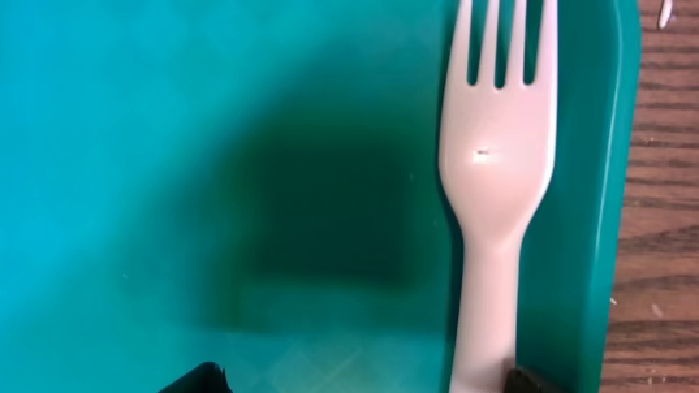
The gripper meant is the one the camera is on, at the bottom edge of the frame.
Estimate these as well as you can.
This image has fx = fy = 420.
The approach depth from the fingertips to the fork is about 26 mm.
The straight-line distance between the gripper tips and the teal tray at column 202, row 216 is 59 mm.
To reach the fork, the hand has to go right.
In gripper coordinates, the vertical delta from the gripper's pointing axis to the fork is 55 mm up.
